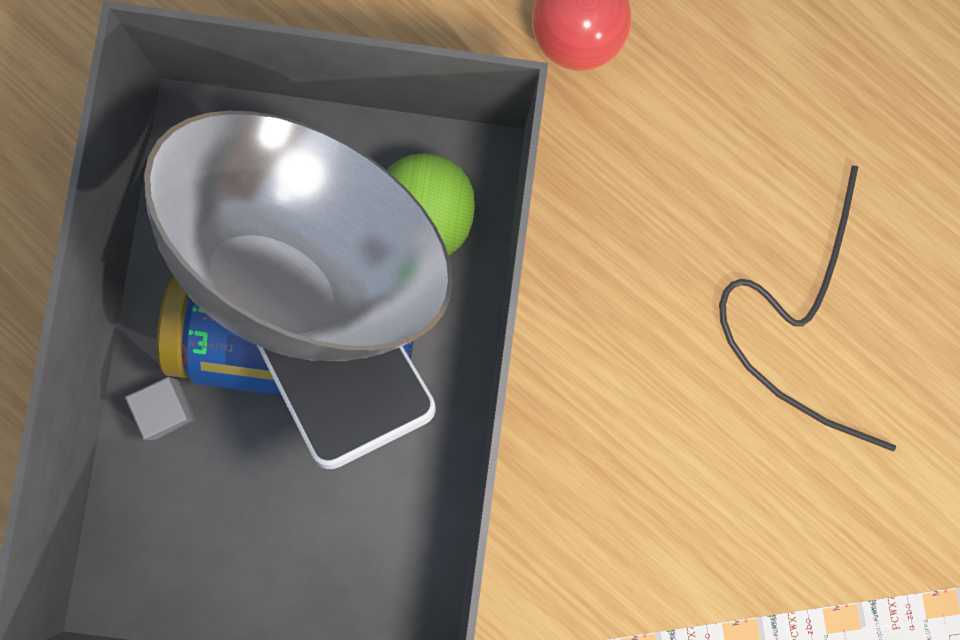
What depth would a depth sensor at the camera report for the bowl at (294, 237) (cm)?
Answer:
64.7 centimetres, roughly.
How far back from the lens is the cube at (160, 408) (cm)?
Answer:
Depth: 68.4 centimetres.
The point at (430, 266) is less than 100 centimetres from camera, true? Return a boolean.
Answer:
True
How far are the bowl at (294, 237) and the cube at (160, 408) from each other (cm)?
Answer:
Close to 14.4 centimetres.
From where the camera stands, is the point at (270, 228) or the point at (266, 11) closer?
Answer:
The point at (270, 228).
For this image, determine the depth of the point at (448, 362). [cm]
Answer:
The depth is 72.4 centimetres.
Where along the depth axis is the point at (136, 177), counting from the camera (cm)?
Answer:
Estimated at 71.7 centimetres.
